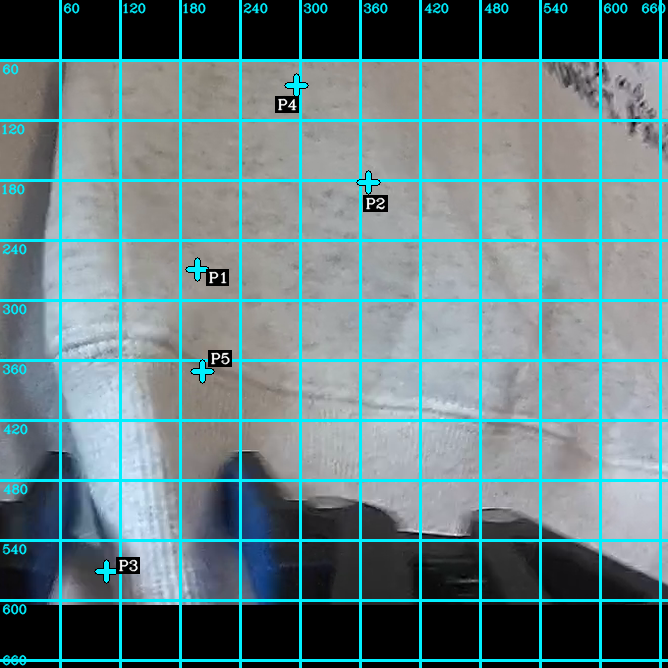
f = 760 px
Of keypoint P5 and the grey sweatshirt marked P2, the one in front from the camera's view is keypoint P5.
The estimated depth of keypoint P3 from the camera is 148 mm.
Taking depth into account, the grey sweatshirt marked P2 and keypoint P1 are 60 mm apart.
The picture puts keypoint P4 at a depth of 190 mm.
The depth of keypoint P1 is 155 mm.
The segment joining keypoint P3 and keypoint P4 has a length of 128 mm.
